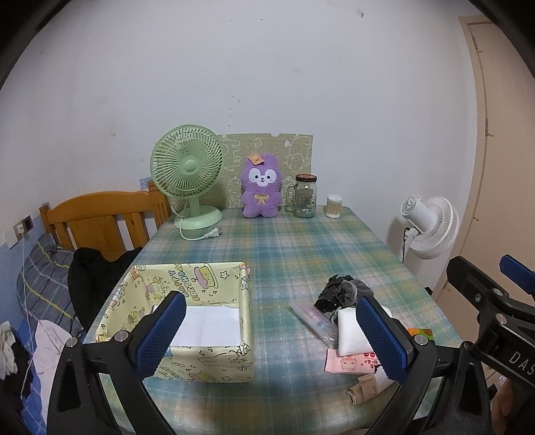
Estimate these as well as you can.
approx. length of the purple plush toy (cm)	18.1
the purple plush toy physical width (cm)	12.7
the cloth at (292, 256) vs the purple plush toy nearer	cloth
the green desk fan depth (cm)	49.3
